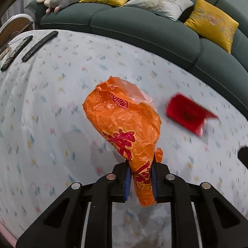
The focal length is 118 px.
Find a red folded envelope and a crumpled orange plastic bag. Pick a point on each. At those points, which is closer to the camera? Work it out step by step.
Red folded envelope: pixel (189, 114), depth: about 21.8 cm
Crumpled orange plastic bag: pixel (121, 122), depth: about 9.0 cm
Compare the depths: 9.0 < 21.8
Closer to the camera: crumpled orange plastic bag
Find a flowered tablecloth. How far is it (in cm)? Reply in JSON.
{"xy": [44, 114], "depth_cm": 15.1}
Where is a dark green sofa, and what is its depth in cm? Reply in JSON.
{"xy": [150, 32], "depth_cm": 49.3}
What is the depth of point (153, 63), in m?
0.26
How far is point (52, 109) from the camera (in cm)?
15.8
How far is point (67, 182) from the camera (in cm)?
12.8
